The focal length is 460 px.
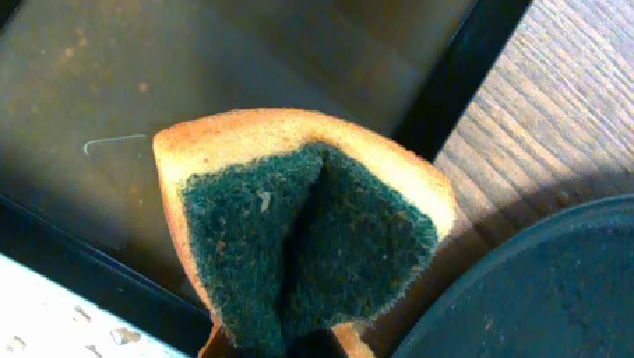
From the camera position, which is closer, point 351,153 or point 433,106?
point 351,153

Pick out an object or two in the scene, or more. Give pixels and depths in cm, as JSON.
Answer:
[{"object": "folded orange-and-green sponge", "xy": [303, 241], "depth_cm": 7.5}]

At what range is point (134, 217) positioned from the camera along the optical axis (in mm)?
200

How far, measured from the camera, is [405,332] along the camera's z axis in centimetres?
24.8

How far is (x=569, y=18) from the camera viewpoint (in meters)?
0.259

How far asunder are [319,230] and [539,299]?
237 millimetres

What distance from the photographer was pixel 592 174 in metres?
0.275

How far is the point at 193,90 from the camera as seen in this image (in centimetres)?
20.2

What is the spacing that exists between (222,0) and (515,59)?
15.9 centimetres

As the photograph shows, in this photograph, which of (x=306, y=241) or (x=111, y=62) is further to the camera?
(x=111, y=62)

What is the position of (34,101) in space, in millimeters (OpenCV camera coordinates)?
(-121, -33, 182)

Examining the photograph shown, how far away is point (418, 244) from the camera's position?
70 mm

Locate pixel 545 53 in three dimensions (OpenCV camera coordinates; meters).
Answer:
(0.124, -0.068, 0.257)

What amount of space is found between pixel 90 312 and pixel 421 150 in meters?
0.167

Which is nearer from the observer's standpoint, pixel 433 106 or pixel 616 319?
pixel 433 106

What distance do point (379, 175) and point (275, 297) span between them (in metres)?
0.026

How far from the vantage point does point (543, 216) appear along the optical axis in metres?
0.267

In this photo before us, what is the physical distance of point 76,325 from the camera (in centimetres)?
19.9
